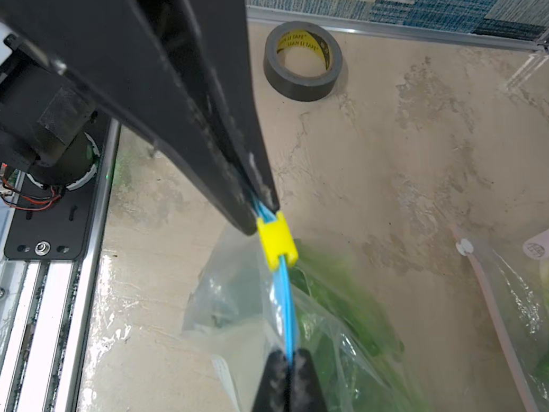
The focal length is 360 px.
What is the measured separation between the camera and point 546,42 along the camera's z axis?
630 millimetres

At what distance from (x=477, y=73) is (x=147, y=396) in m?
0.601

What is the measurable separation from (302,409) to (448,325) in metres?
0.388

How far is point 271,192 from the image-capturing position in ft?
0.367

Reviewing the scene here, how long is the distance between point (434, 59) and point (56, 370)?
0.608 meters

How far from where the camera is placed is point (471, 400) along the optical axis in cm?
38.4

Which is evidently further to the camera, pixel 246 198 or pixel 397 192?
pixel 397 192

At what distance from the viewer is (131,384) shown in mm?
347

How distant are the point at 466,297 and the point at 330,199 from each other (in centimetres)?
19.1

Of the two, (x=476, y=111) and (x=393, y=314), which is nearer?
(x=393, y=314)

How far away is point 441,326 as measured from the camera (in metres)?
0.405

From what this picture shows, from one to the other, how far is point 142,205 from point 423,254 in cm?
33.2

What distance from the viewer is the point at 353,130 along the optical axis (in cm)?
47.5

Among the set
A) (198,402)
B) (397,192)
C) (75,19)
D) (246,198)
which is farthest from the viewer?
(397,192)

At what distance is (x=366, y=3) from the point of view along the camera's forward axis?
0.580 metres

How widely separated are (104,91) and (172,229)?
334 mm

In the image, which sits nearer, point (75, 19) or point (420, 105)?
point (75, 19)

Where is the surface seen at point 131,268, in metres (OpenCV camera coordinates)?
(-0.147, 0.058, 0.380)

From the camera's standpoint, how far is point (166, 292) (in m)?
0.377

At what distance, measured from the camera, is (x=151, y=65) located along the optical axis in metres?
0.080

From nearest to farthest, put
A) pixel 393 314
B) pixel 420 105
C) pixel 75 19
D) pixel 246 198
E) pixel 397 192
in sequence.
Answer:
pixel 75 19
pixel 246 198
pixel 393 314
pixel 397 192
pixel 420 105

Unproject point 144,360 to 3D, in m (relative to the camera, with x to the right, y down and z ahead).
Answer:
(-0.122, 0.134, 0.355)

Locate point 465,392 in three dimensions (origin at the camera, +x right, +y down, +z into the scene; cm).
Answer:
(20.3, 18.3, 38.6)
